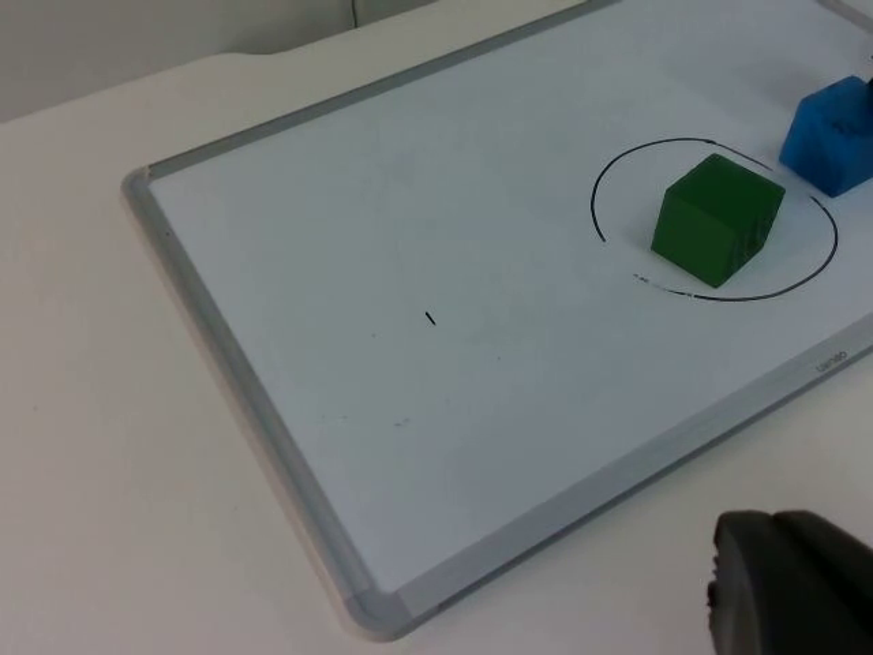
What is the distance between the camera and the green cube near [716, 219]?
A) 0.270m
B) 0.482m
B)
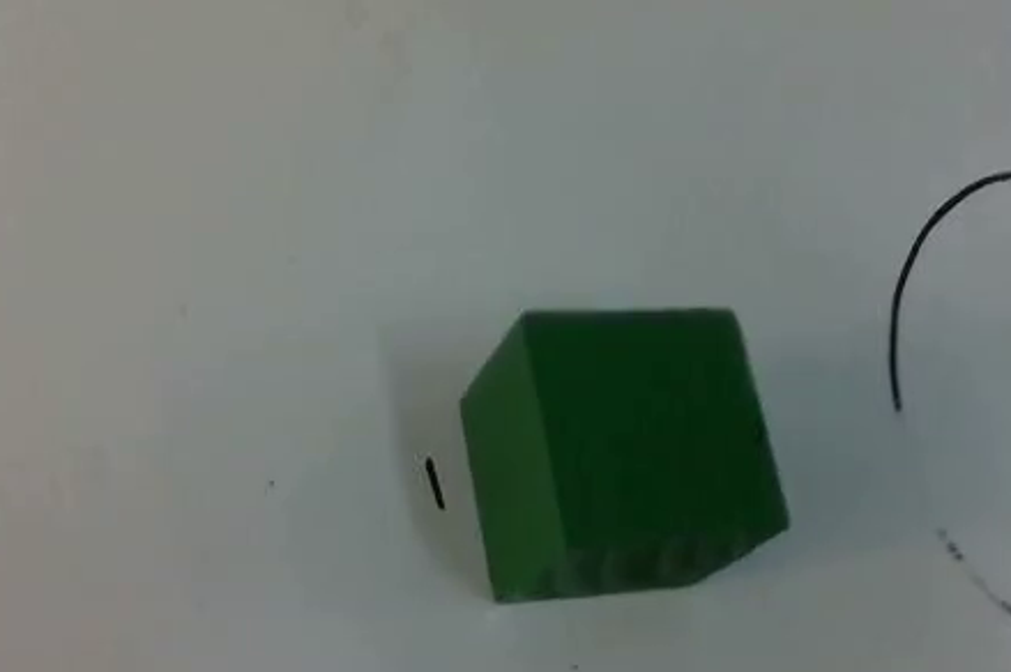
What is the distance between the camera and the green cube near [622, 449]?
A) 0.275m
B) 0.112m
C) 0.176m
A)
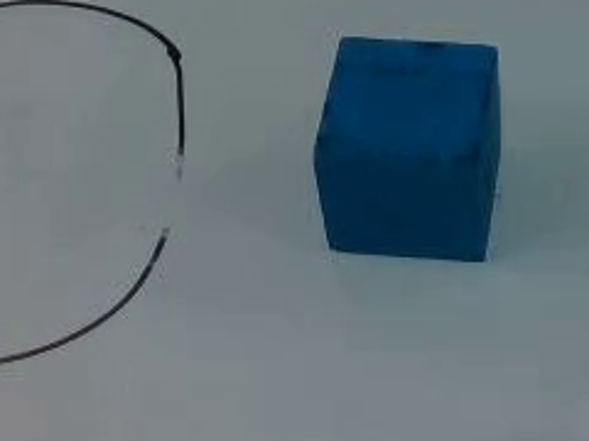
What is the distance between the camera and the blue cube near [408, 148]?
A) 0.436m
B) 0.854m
A)
